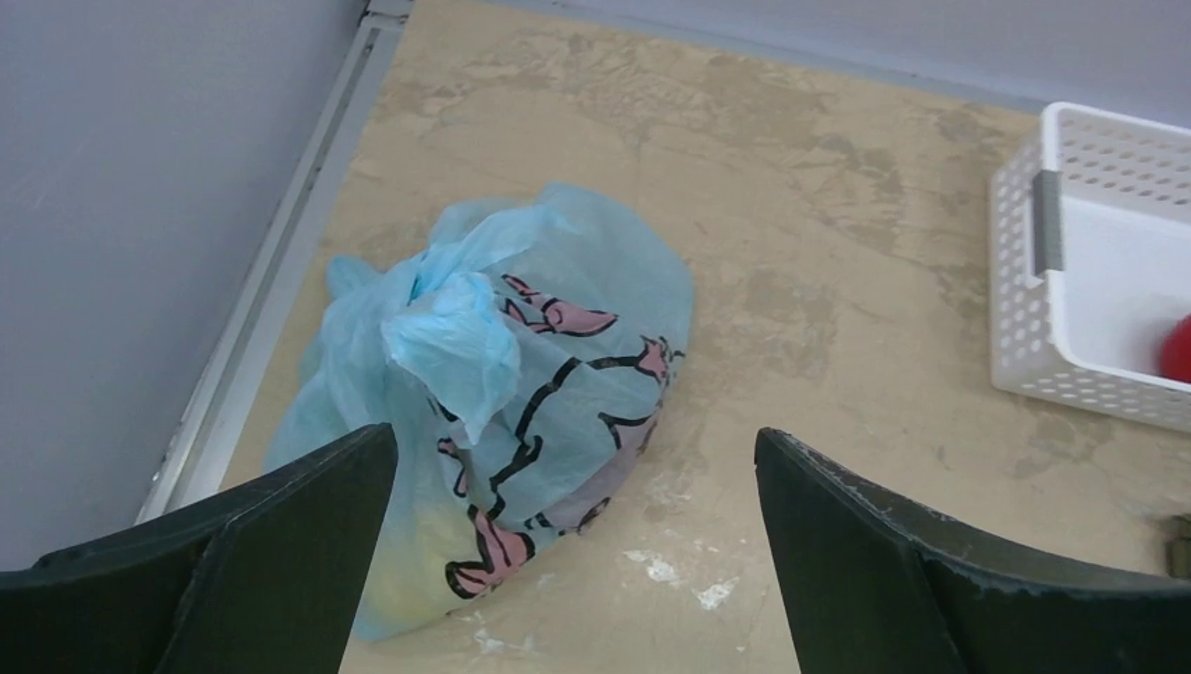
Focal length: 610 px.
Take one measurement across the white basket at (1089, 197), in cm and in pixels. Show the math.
Actual span ≈ 21.8 cm
Edge pixels: (1090, 108), (1090, 409)
Apparent span = 409 - 108 = 301 px
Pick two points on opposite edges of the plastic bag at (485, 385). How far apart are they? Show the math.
Actual span ≈ 15.9 cm
Edge pixels: (415, 257), (566, 533)
Apparent span = sqrt((566 - 415)^2 + (533 - 257)^2) = 315 px
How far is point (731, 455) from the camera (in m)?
0.41
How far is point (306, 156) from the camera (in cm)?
49.0
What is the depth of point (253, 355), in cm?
42.0
